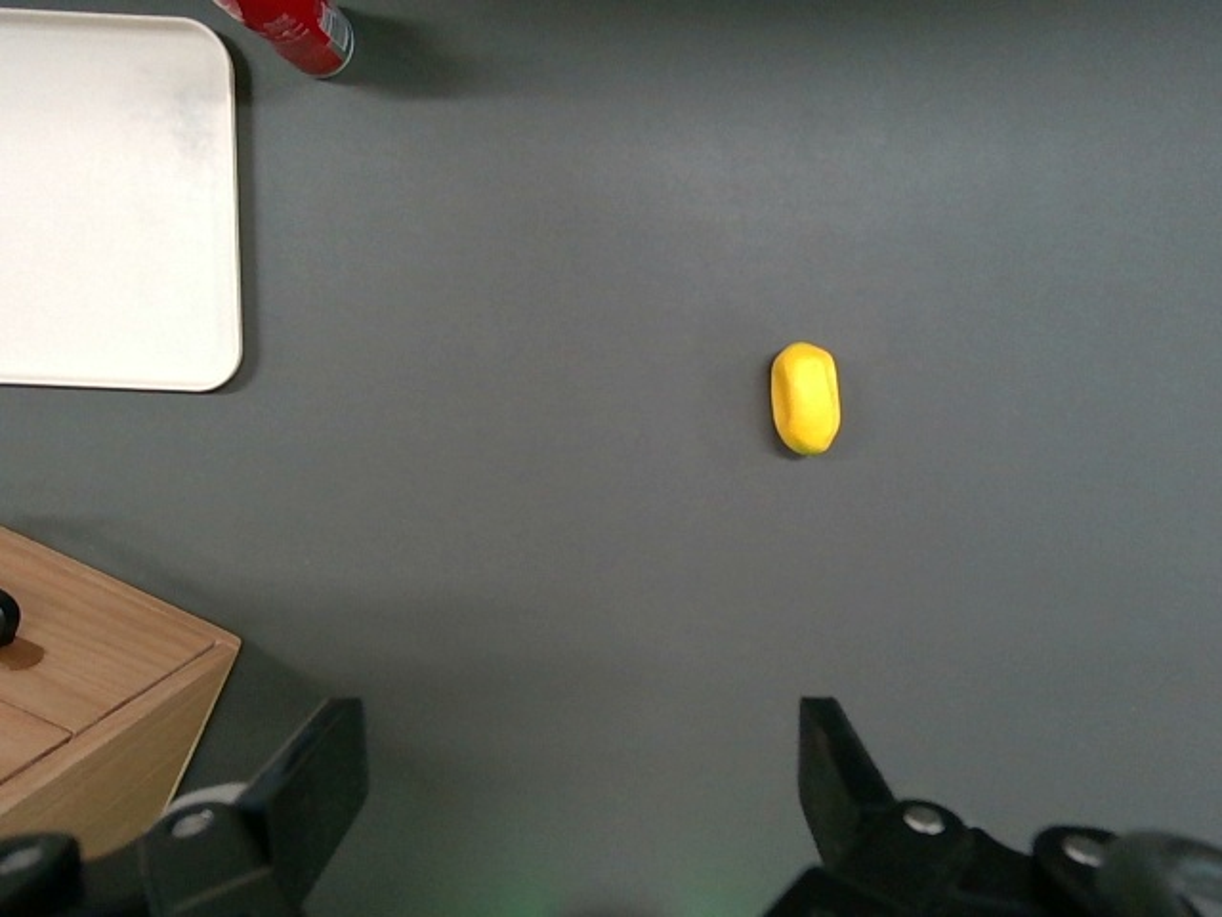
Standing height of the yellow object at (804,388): 4 centimeters.
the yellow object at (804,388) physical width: 4 centimeters.
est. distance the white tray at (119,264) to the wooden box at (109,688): 31 centimeters.
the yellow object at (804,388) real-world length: 8 centimeters.
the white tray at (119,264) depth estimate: 54 centimeters.
